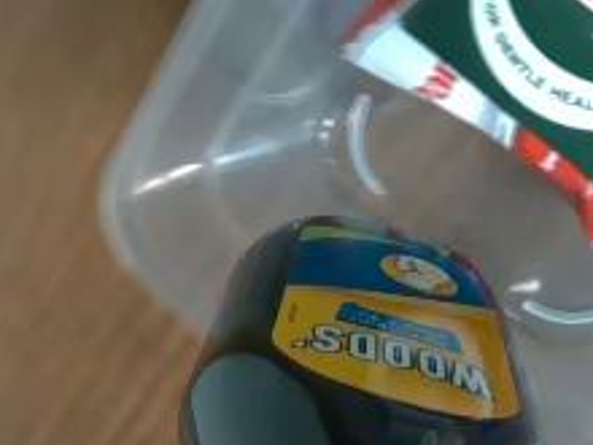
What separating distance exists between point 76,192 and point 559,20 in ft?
0.645

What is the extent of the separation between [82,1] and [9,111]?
2.02 inches

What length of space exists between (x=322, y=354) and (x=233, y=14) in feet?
0.299

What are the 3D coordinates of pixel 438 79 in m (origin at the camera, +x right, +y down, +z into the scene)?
(0.035, -0.036, 0.217)

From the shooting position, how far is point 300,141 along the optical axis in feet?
0.929

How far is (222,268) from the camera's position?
0.638ft

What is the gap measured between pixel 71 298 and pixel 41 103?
7.2cm

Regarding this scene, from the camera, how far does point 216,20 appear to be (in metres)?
0.181

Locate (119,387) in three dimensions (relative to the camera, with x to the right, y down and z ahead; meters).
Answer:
(-0.065, 0.061, 0.329)

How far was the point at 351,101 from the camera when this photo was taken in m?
0.275

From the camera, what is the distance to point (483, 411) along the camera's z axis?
0.107 m

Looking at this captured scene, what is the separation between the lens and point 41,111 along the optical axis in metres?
0.320

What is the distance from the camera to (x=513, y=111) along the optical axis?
0.611 ft

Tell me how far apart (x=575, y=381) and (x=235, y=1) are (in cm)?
16.0

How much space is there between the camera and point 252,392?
0.359 feet

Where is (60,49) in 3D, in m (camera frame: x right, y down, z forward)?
(-0.083, -0.061, 0.313)

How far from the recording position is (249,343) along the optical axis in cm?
11.7
